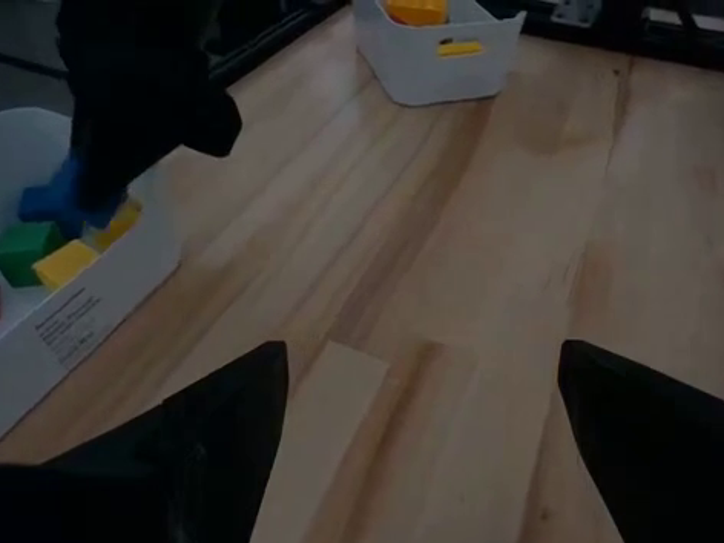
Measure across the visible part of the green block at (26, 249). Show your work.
Physical size ~ 4.2 cm
Endpoints: (7, 280), (43, 223)
Apparent size = sqrt((43 - 7)**2 + (280 - 223)**2) = 67 px
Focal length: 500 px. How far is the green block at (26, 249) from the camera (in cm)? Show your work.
Distance from the camera = focal length * physical size / apparent size = 500 * 4.2 / 67 = 31.3 cm
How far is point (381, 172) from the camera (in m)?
0.425
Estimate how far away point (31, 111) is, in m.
0.323
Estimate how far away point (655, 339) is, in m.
0.313
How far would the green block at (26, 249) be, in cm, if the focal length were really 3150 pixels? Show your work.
Distance from the camera = focal length * physical size / apparent size = 3150 * 4.2 / 67 = 197.5 cm
